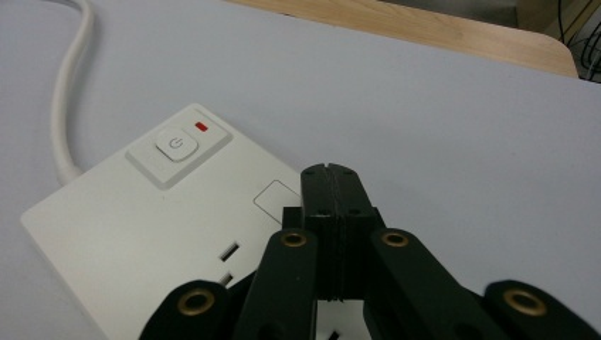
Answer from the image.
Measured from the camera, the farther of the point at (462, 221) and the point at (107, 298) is the point at (462, 221).
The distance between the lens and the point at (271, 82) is 19.7 centimeters.
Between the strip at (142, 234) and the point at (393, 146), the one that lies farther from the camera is the point at (393, 146).
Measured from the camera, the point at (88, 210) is 11.5 centimeters away.
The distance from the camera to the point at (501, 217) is 14.6 centimeters.
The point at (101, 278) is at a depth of 10.1 centimeters.
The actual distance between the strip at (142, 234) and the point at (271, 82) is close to 12.3 centimeters.
